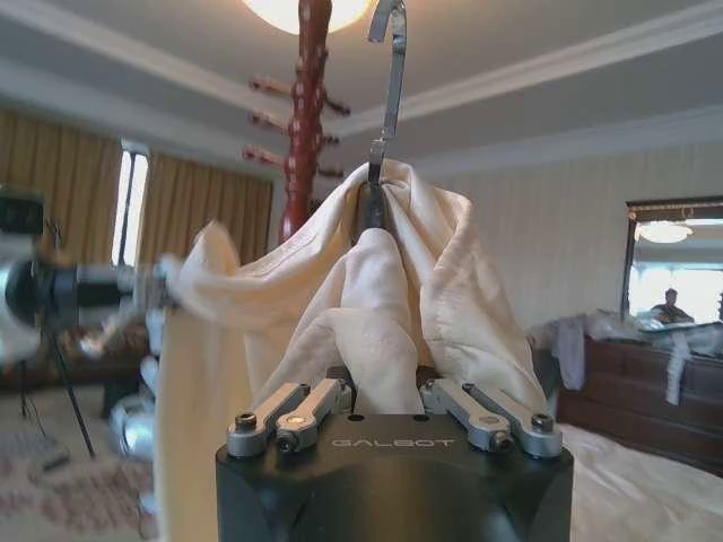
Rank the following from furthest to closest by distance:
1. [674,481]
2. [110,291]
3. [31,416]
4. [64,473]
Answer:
[31,416] > [64,473] > [674,481] > [110,291]

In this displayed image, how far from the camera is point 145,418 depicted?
7.654 ft

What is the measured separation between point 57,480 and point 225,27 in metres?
2.703

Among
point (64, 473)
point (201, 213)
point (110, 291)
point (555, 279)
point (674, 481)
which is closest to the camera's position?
point (110, 291)

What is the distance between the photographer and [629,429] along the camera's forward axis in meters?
2.719

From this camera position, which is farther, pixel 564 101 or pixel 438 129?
pixel 438 129

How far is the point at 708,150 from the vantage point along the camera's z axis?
2951mm

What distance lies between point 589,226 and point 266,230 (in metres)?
3.719

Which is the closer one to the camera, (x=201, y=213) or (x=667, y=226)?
(x=667, y=226)

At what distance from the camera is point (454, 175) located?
4522 millimetres

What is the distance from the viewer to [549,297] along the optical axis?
3.665m

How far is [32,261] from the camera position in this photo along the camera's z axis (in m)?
0.361

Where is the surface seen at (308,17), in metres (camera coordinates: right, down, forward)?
(-0.113, -0.620, 1.060)

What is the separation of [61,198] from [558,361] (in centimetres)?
450.9

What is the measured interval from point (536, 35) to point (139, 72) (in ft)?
9.127

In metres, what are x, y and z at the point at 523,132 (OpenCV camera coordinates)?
(1.420, -1.196, 3.719)

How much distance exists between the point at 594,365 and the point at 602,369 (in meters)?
0.054

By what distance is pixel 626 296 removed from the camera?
10.498 ft

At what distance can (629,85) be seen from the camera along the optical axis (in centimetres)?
275.7

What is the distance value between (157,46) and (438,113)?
2.156 meters

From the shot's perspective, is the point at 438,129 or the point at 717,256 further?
the point at 438,129

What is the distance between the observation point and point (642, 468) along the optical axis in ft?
4.265

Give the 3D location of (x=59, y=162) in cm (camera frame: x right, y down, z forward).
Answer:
(-275.3, -104.0, 406.7)
